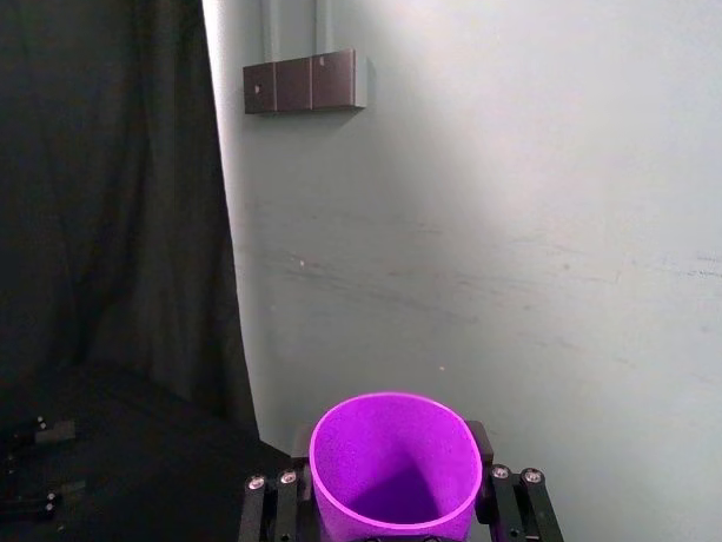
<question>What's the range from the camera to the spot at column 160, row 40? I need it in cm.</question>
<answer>85.8 cm</answer>
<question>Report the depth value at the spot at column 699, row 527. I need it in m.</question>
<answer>0.618 m</answer>
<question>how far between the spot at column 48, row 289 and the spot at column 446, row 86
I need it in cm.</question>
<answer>76.7 cm</answer>
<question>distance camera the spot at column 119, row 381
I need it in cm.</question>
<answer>81.0 cm</answer>
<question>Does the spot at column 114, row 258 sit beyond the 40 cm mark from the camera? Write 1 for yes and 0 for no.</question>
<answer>1</answer>
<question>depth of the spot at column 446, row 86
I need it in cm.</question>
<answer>70.0 cm</answer>
